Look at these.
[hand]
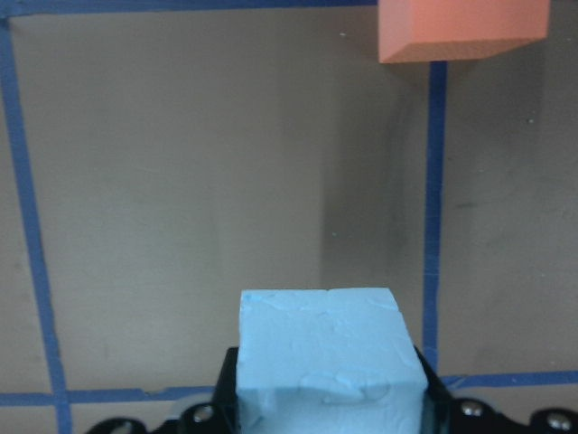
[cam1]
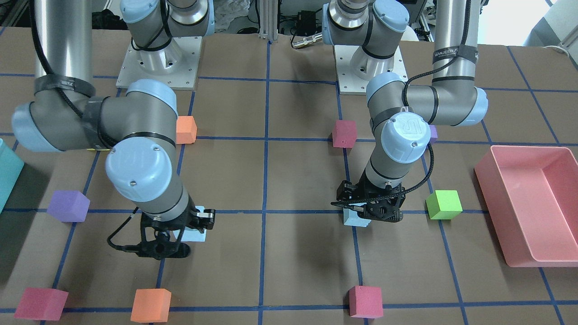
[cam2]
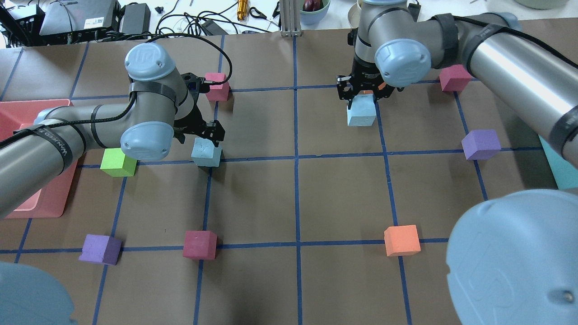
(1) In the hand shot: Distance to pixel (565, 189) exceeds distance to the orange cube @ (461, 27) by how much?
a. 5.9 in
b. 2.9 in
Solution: b. 2.9 in
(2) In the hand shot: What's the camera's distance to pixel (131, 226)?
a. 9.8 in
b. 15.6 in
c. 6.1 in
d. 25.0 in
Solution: a. 9.8 in
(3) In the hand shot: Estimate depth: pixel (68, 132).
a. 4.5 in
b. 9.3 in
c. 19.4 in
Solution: b. 9.3 in
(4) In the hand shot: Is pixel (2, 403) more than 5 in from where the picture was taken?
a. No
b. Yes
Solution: b. Yes
